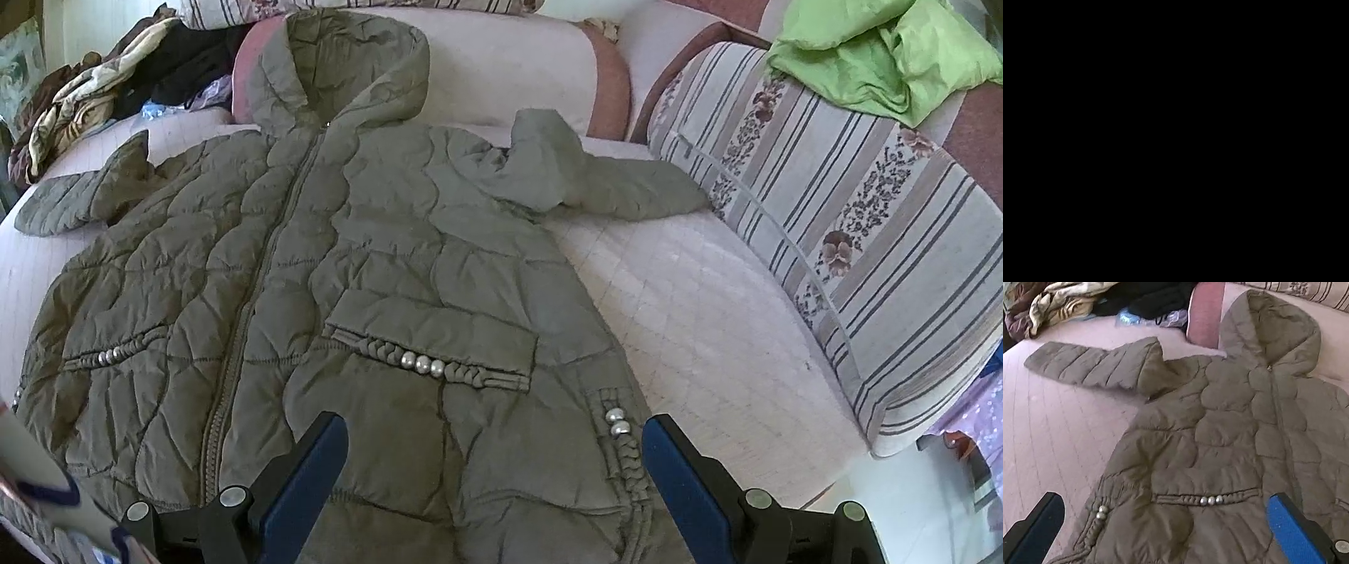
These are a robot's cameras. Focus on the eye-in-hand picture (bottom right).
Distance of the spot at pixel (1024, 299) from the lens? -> roughly 72.0 centimeters
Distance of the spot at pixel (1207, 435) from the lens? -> roughly 36.3 centimeters
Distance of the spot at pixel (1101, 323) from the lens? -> roughly 74.9 centimeters
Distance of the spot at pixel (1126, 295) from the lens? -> roughly 79.4 centimeters
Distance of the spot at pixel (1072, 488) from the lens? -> roughly 30.2 centimeters
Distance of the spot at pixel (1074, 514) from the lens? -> roughly 27.3 centimeters
